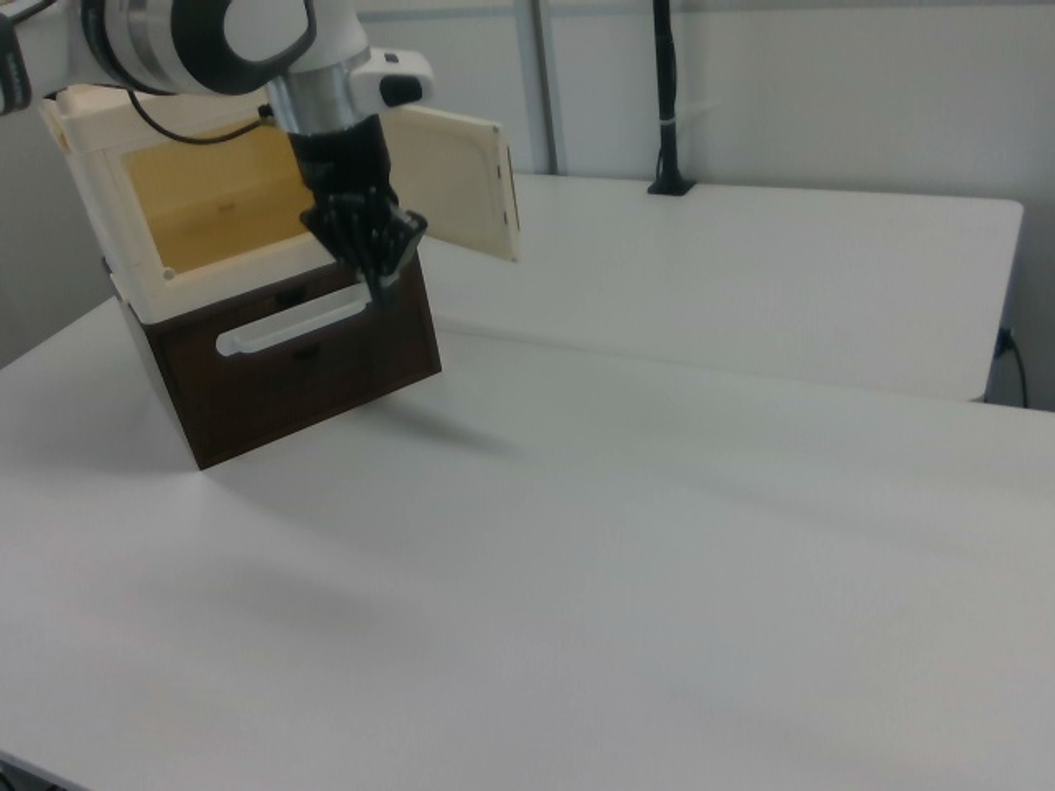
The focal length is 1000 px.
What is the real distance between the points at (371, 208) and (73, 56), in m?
0.244
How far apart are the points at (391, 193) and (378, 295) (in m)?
0.103
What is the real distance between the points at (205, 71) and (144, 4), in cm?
5.7
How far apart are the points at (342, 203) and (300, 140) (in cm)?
6.7
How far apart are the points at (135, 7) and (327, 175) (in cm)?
18.8
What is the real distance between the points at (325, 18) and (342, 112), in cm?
6.9
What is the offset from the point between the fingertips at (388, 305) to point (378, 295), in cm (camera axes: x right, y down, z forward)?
-0.6, -0.7, -1.8
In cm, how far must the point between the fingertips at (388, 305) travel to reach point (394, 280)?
3.1
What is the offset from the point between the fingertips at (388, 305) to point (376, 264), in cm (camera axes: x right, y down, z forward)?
-0.4, -3.2, -4.5
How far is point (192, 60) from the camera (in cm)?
66.0
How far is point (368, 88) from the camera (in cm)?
76.9
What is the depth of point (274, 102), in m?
0.777
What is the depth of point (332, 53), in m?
0.747
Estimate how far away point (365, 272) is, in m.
0.886
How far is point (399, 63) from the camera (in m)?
0.781
